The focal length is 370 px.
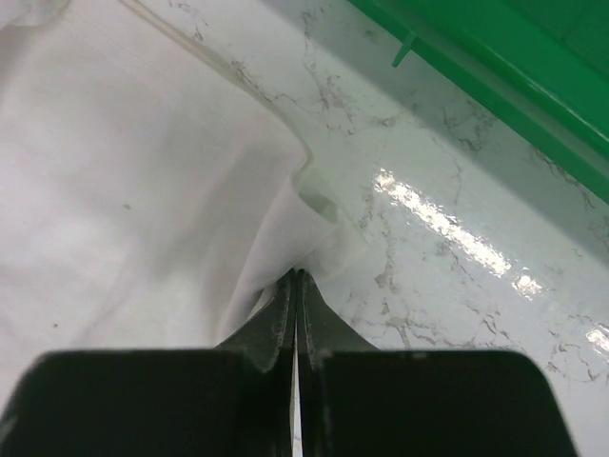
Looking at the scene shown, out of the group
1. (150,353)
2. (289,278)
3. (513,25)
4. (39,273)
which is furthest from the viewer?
(39,273)

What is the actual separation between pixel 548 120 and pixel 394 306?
0.296ft

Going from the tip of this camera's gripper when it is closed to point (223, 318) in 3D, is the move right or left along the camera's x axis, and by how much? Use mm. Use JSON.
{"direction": "left", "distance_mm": 31}

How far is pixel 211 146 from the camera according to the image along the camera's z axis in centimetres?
14.7

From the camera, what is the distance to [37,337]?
16.7 centimetres

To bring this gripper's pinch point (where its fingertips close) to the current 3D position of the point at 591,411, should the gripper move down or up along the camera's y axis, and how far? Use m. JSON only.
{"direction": "down", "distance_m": 0.054}

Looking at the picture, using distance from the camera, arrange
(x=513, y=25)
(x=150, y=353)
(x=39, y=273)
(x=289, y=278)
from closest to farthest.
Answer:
1. (x=150, y=353)
2. (x=513, y=25)
3. (x=289, y=278)
4. (x=39, y=273)

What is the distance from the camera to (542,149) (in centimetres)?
13.5

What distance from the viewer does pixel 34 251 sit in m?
0.160

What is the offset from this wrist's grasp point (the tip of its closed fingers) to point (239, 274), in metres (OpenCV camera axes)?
(-0.024, -0.002, 0.003)

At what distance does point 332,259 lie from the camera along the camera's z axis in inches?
5.83

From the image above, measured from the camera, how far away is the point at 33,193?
0.513 ft

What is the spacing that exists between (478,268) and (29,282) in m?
0.192

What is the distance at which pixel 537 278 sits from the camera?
145 millimetres

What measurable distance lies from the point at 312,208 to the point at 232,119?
0.154ft

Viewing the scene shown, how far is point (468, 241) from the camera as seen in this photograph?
14.5 centimetres

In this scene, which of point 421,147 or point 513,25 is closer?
point 513,25

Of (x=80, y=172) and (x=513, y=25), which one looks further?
(x=80, y=172)

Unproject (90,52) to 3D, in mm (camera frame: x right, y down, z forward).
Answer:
(-84, -70, 146)

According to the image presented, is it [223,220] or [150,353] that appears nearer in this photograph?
[150,353]

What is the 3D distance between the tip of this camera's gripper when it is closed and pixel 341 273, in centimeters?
1.8

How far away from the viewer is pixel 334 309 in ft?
0.505

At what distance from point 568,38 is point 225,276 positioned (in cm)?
15.5

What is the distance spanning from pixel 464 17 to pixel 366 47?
66 millimetres

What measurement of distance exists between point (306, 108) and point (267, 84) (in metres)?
0.018

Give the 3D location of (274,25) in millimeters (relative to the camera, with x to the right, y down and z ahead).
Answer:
(-11, -77, 139)

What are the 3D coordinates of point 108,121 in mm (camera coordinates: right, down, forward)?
(-79, -44, 149)
